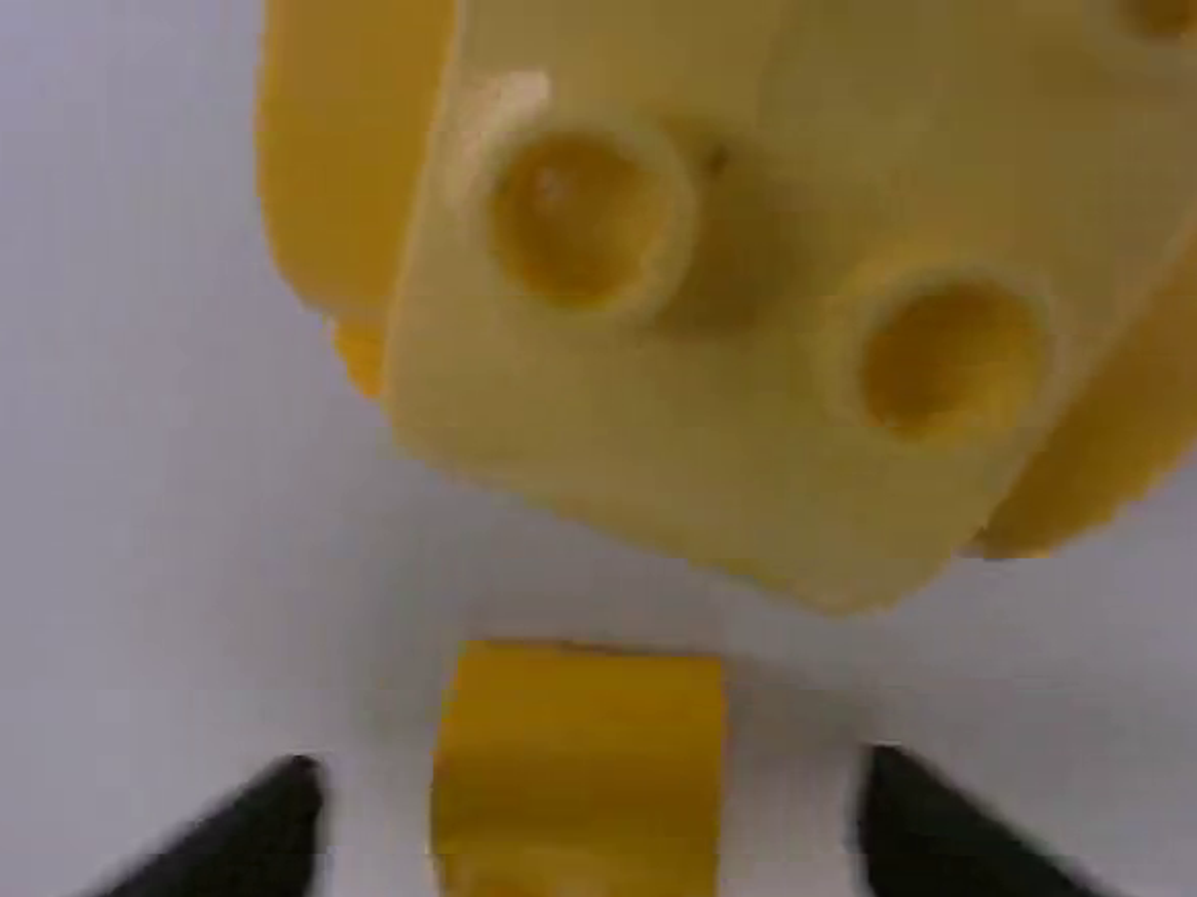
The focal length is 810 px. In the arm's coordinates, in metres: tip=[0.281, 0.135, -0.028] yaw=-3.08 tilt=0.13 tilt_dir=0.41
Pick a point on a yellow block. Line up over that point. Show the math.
Yellow block: pixel (577, 760)
Spot straight below the gripper: (597, 797)
Error right in the image ≈ -0.001 m
Error up in the image ≈ 0.013 m
Image right, in the arm's axes = (cos(yaw), sin(yaw)) = (cos(-3.08), sin(-3.08)) = (-0.998, -0.062)
Image up, in the arm's axes = (-sin(yaw), cos(yaw)) = (0.062, -0.998)
Move = error right × image right + error up × image up = -0.001 × (-0.998, -0.062) + 0.013 × (0.062, -0.998) = (0.002, -0.013) m
Goal = tip + move = (0.281, 0.135) + (0.002, -0.013) = (0.283, 0.122) m
Distance to move = √(0.002² + (-0.013)²) = 0.013 m
Lined up already (within 0.02 m)? 0.013 < 0.02, so yes
